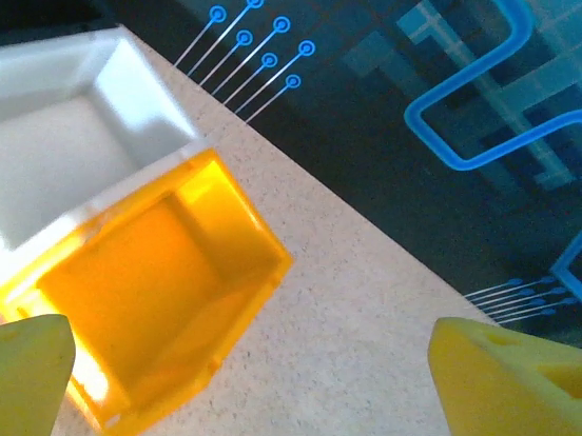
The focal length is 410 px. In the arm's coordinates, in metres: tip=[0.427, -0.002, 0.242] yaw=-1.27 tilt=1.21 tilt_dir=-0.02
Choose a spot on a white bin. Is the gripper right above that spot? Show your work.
White bin: pixel (44, 145)
Where the gripper would land: (2, 417)
Offset right in the image ≈ -0.031 m (as if seen from straight overhead; perspective puts the point's pixel right of the landing spot)
Offset up in the image ≈ 0.192 m
Image right, in the arm's axes = (cos(yaw), sin(yaw)) = (cos(-1.27), sin(-1.27)) = (0.296, -0.955)
Image up, in the arm's axes = (-sin(yaw), cos(yaw)) = (0.955, 0.296)
Move = offset right · image right + offset up · image up = -0.031 · (0.296, -0.955) + 0.192 · (0.955, 0.296) = (0.174, 0.086) m
New position = tip + move = (0.427, -0.002) + (0.174, 0.086) = (0.601, 0.084) m
Length of the move = √(0.174² + 0.086²) = 0.194 m
Lined up (within 0.02 m)? 0.194 ≥ 0.02, so no
